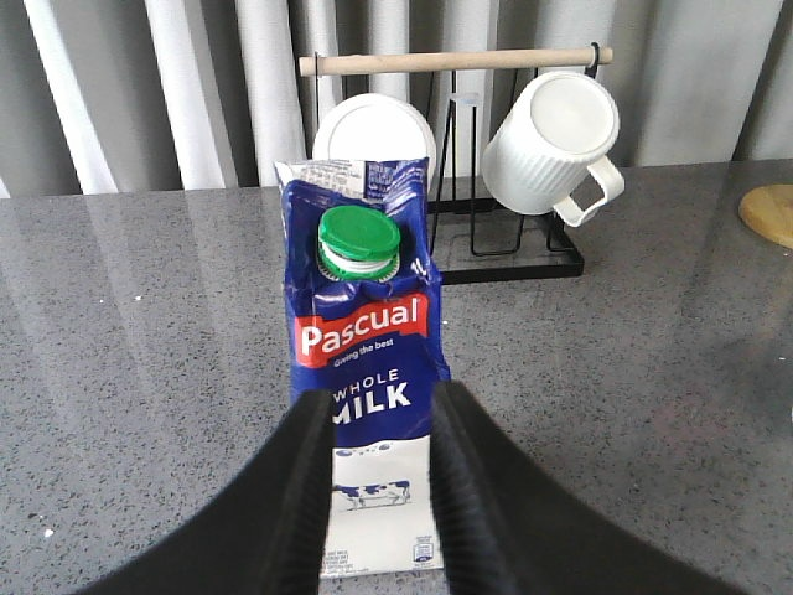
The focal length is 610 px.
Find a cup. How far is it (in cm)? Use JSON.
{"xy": [554, 139], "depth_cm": 42.9}
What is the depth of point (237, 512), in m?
0.072
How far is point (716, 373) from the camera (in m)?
0.429
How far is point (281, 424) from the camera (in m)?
0.097
